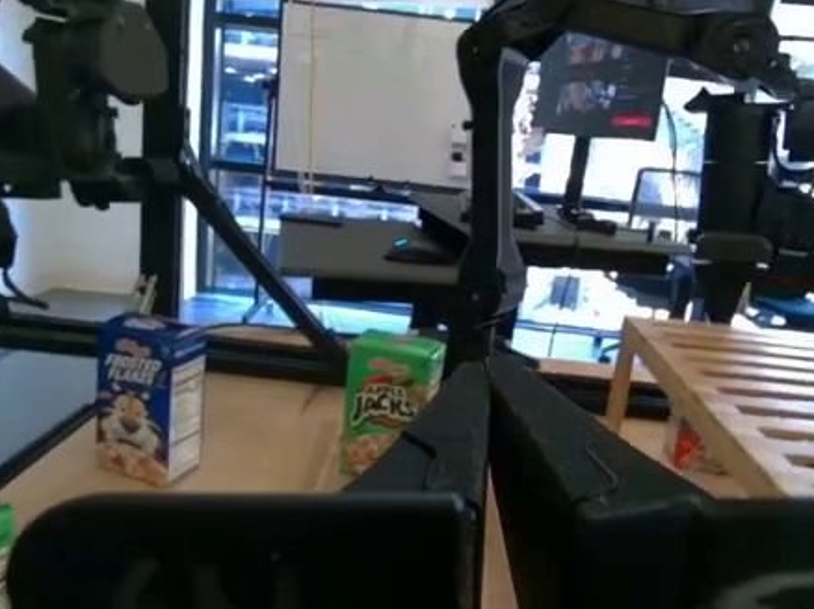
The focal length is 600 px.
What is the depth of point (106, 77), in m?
0.484
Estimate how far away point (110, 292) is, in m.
3.442
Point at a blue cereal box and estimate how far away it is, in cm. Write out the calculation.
Location: (151, 359)
Edges: (98, 398), (201, 402)
Apparent size = √((201 − 98)² + (402 − 398)²) = 103 px
Actual size ≈ 8.2 cm
Distance = focal length × actual size / apparent size = 600 × 8.2 / 103 = 47.8 cm
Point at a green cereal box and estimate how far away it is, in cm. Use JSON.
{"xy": [394, 361], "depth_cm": 49.9}
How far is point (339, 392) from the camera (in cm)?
69.4
